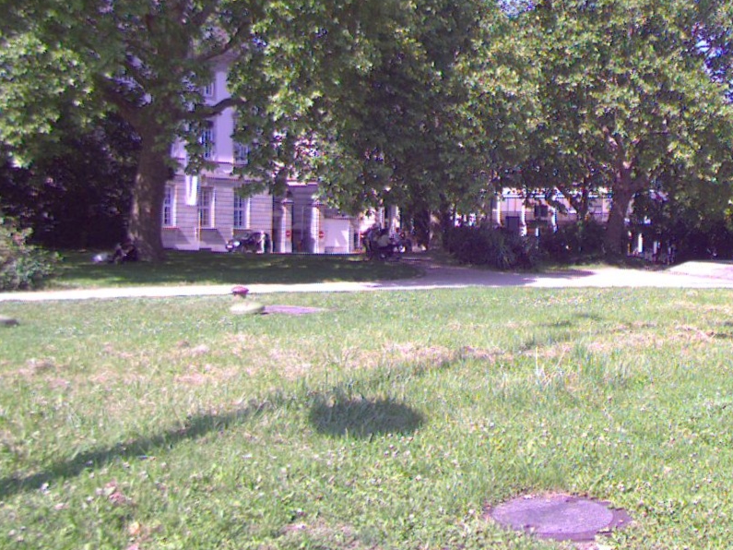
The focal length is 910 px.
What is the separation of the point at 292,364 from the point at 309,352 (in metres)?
0.65

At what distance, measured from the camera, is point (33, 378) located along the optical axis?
19.8ft

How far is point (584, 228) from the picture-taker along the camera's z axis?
45574 mm

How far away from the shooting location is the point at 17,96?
20953 mm

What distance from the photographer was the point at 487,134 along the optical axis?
2698cm

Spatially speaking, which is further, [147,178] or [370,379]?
[147,178]

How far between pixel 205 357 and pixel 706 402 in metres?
3.61

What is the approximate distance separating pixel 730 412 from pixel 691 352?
2364mm

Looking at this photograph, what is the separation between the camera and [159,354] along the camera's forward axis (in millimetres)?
6990

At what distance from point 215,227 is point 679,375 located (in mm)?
64805

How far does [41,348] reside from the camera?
7221 millimetres

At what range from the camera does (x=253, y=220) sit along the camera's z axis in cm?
7290

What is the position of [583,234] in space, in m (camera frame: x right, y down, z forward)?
(11.30, -2.03, 46.09)

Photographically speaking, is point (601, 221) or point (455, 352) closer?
point (455, 352)

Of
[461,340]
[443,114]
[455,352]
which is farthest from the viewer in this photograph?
[443,114]

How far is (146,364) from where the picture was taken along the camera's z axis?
6.45m

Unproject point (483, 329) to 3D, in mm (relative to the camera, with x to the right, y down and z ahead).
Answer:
(1157, 519, 8811)

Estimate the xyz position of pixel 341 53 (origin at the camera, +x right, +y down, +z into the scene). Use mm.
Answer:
(-510, -4952, 21381)

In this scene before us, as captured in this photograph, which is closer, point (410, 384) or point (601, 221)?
point (410, 384)

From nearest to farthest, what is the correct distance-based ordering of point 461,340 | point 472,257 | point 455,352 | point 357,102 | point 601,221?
point 455,352 < point 461,340 < point 357,102 < point 472,257 < point 601,221

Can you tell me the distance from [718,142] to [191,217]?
4201 centimetres

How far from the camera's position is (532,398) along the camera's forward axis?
19.5 ft

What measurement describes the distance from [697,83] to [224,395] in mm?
32753
